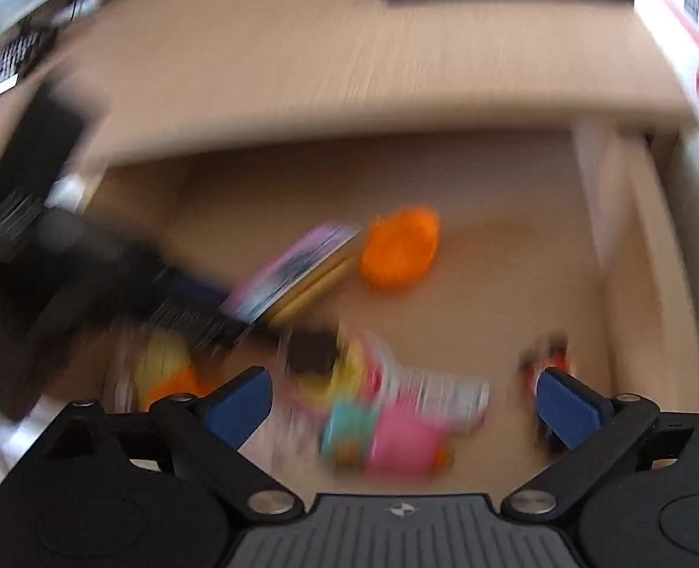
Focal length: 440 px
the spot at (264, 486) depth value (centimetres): 6.3
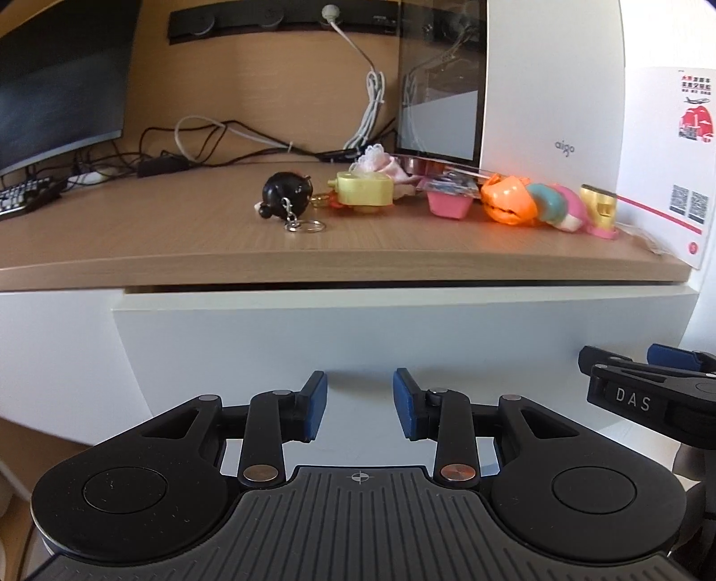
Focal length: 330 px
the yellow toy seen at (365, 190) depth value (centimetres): 21.5
